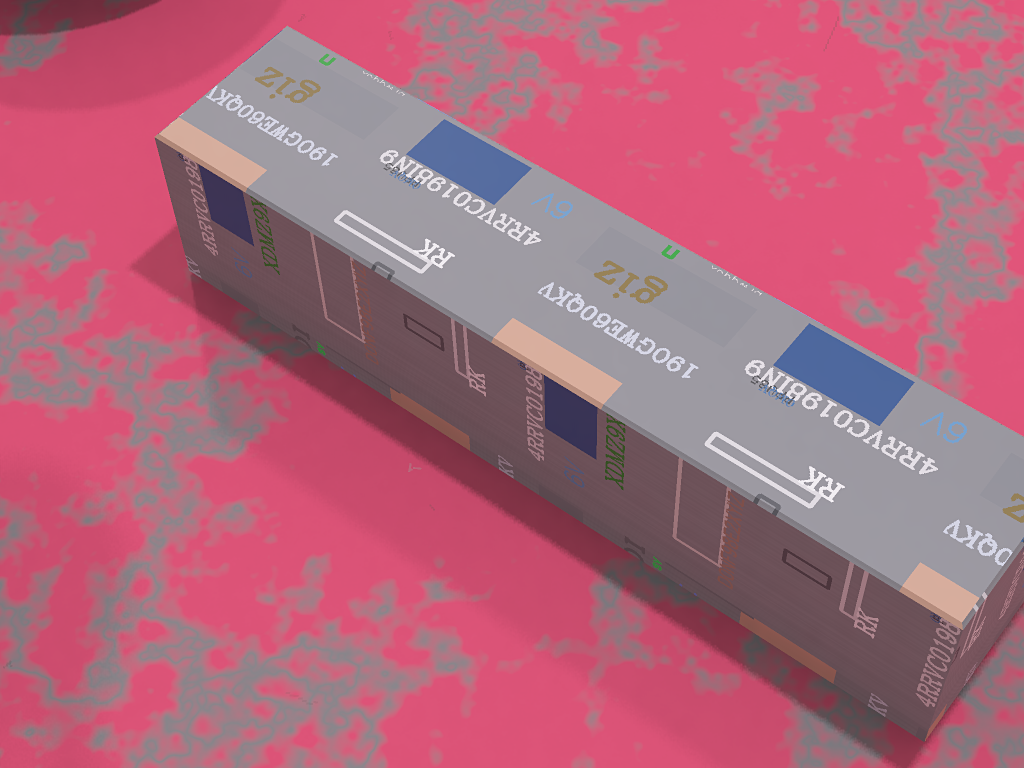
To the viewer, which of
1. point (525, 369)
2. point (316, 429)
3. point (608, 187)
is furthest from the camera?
point (608, 187)

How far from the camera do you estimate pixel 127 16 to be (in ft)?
1.629

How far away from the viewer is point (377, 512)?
0.404 metres

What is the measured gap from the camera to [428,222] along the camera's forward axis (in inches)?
15.33

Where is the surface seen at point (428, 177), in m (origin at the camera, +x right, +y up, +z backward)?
(-0.018, 0.044, -0.397)

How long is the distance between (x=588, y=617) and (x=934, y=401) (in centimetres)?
8.4

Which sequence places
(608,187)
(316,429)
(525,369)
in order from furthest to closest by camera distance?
(608,187) → (316,429) → (525,369)

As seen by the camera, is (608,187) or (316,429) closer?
(316,429)

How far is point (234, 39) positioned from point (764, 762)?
0.238m

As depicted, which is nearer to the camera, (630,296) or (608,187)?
(630,296)

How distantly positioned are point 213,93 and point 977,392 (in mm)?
181

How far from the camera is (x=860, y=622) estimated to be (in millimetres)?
352

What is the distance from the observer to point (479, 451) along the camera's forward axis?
0.408 metres

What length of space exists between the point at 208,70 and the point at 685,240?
5.25 inches

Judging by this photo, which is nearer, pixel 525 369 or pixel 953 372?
pixel 525 369

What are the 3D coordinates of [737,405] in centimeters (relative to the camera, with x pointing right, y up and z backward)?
(4.3, -0.4, -36.0)

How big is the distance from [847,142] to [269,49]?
144mm

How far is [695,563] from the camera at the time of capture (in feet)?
1.244

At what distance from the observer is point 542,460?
0.392 m

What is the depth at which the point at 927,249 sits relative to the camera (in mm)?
442

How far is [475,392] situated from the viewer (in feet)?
1.282

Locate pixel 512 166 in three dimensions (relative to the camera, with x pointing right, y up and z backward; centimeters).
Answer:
(0.0, 4.6, -39.8)

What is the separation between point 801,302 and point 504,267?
0.283 ft
